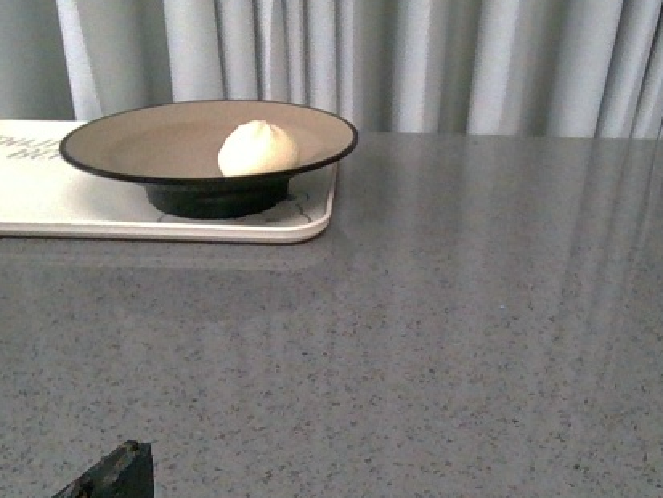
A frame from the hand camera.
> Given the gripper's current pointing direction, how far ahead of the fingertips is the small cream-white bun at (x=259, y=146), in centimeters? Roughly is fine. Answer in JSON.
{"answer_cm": 37}
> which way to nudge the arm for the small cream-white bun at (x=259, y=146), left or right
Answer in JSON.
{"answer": "left"}
